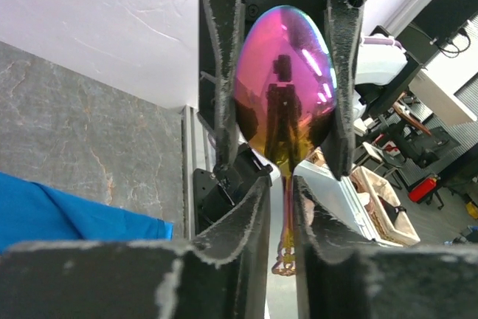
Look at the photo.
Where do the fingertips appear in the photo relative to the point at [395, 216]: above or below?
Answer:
above
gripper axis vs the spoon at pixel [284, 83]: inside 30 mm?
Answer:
no
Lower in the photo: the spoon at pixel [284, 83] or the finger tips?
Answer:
the finger tips
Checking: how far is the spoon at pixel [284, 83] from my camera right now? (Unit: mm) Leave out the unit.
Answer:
107
